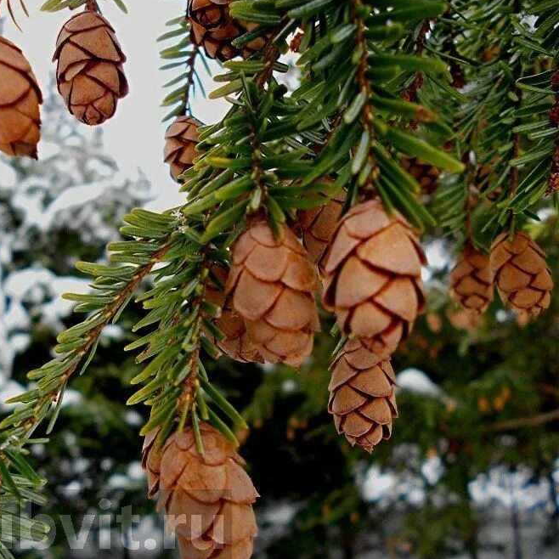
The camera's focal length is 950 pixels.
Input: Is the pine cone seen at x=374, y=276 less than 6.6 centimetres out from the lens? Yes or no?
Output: no
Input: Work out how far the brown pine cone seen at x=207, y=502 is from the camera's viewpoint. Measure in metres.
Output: Somewhere near 0.139 metres.
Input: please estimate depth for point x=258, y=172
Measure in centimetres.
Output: Its depth is about 14.6 centimetres.
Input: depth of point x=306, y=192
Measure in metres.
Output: I'd estimate 0.140 metres.
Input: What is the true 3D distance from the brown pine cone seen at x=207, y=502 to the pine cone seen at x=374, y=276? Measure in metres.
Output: Roughly 0.043 metres in a straight line.
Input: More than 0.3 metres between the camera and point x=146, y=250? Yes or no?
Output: no
